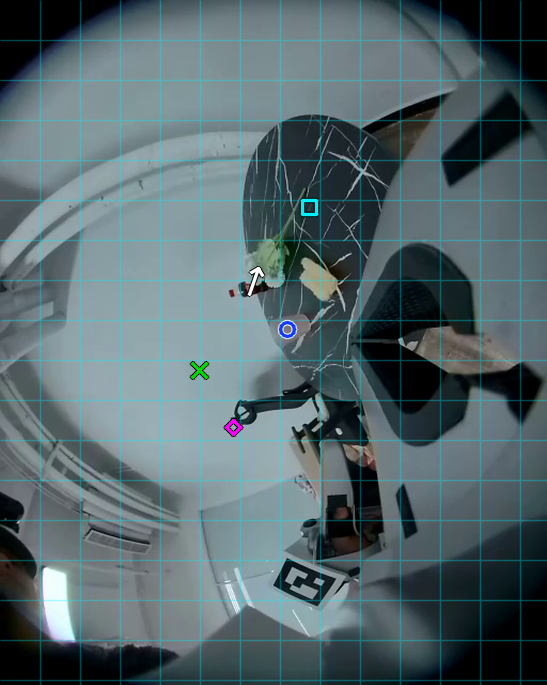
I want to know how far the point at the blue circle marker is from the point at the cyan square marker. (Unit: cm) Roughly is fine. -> 28
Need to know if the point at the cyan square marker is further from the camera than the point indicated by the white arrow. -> no
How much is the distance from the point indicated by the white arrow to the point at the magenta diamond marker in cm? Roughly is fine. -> 145
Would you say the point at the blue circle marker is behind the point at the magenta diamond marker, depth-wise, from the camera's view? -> no
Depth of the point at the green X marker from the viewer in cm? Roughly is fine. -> 111
